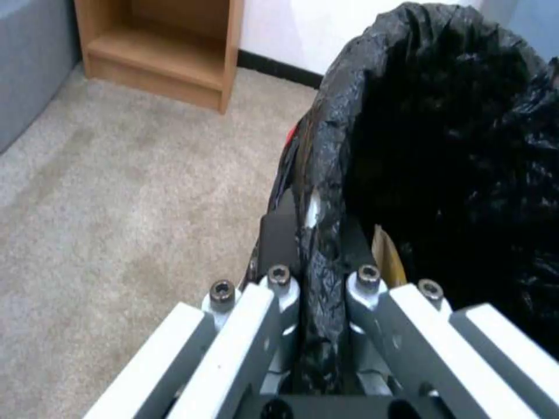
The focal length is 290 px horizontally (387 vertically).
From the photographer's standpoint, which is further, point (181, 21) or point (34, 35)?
point (181, 21)

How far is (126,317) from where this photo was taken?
0.432 meters

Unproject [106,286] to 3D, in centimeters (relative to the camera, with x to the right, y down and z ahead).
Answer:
(-27.5, 9.3, 45.3)

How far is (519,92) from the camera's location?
0.177 meters

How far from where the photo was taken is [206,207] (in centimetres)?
61.2

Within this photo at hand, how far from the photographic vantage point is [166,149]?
694mm

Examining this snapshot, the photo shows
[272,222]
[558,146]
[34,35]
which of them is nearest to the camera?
[272,222]

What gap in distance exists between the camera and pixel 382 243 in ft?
0.887

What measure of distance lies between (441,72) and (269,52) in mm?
992

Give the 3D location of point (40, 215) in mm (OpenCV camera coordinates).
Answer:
(-421, 10, 499)

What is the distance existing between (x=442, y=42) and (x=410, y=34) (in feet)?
0.076

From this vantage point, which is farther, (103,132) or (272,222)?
(103,132)

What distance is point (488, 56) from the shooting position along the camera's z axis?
16.3 centimetres

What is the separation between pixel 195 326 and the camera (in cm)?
7.6

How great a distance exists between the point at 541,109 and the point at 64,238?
0.620 metres

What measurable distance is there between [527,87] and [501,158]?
0.145 ft

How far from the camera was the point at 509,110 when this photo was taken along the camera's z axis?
0.185 m

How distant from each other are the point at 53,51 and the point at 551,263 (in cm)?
94.0

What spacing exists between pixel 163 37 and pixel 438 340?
104.3 cm

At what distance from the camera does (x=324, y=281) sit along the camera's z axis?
0.286ft

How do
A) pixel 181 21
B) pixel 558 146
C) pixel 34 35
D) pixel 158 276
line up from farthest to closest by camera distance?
1. pixel 181 21
2. pixel 34 35
3. pixel 158 276
4. pixel 558 146

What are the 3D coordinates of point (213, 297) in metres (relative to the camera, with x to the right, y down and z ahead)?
(-0.020, 0.021, 0.089)

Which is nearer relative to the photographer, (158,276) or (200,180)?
(158,276)
